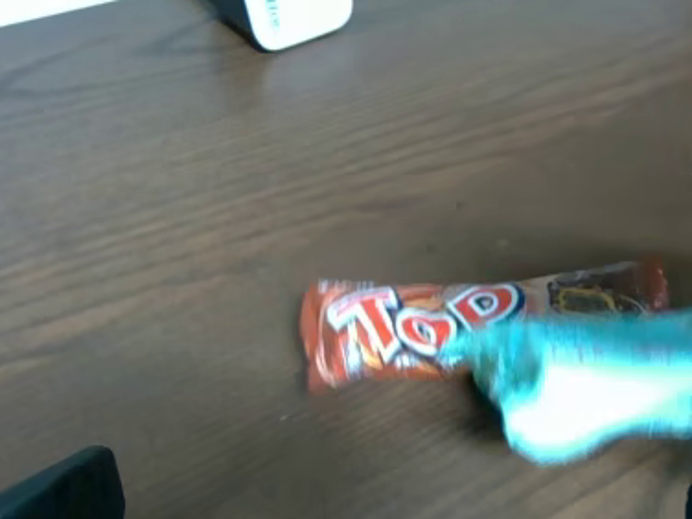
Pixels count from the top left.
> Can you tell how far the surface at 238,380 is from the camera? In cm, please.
26 cm
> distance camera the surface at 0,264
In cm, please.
32 cm
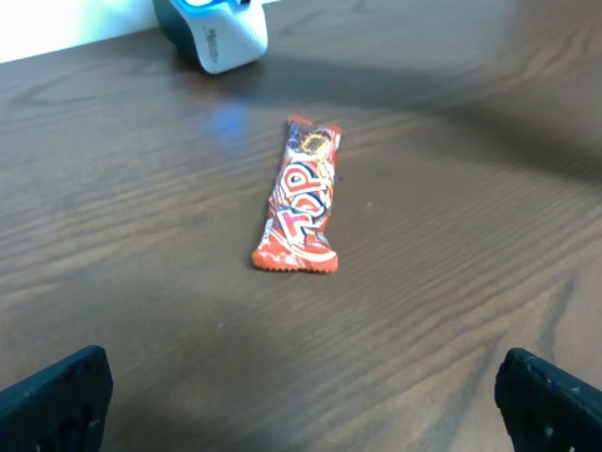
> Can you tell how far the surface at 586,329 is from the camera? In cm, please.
25 cm
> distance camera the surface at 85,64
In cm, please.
45 cm
